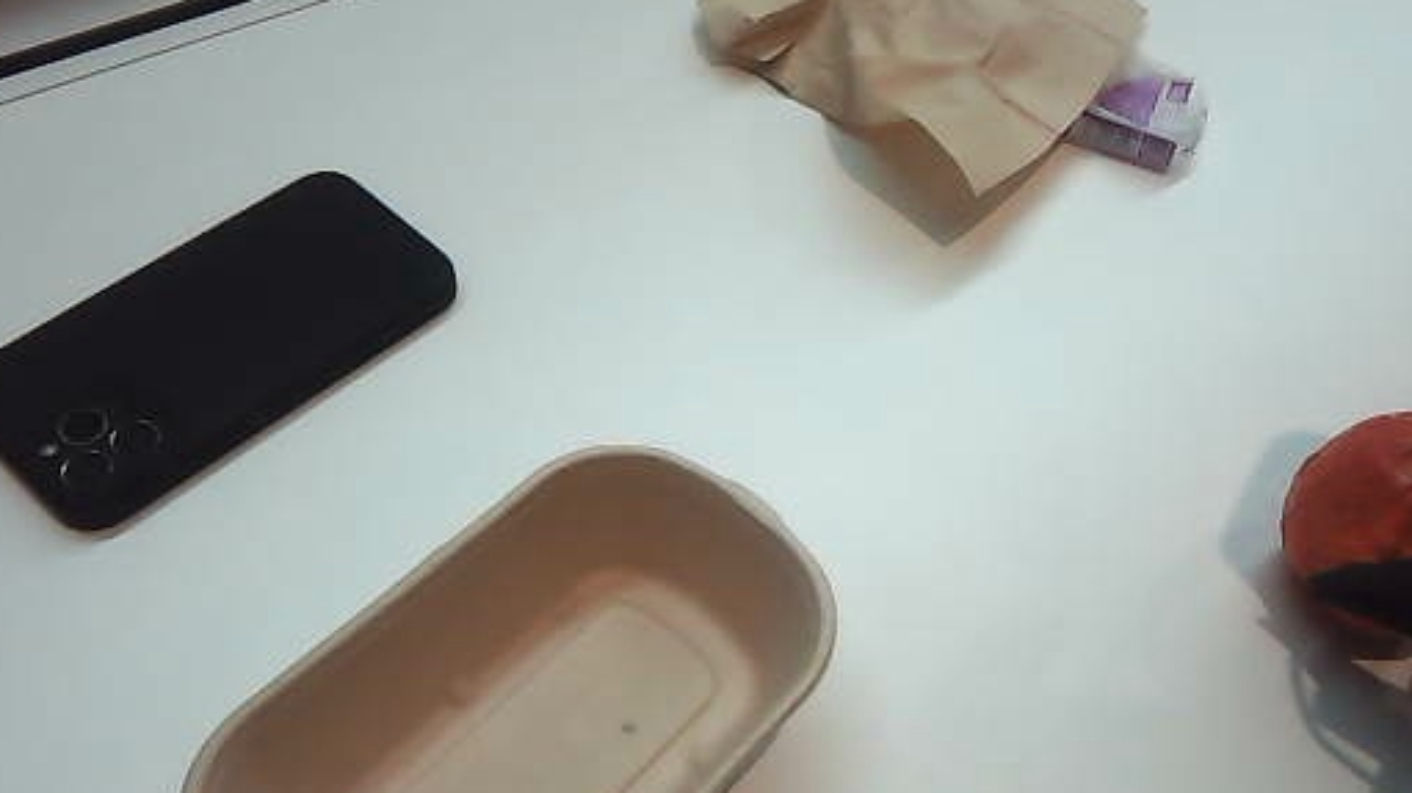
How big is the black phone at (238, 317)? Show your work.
True size ≈ 16.4 cm
Endpoints: (10, 466), (397, 215)
Apparent size = √((397 - 10)² + (466 - 215)²) = 461 px
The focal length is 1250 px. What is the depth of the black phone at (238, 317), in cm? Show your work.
Depth = focal length × true size / apparent size = 1250 × 16.4 / 461 = 44.5 cm
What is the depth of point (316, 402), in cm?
45.7
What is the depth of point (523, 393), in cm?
46.9
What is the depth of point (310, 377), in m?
0.45
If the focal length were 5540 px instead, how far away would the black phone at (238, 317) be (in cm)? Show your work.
Depth = focal length × true size / apparent size = 5540 × 16.4 / 461 = 197.1 cm
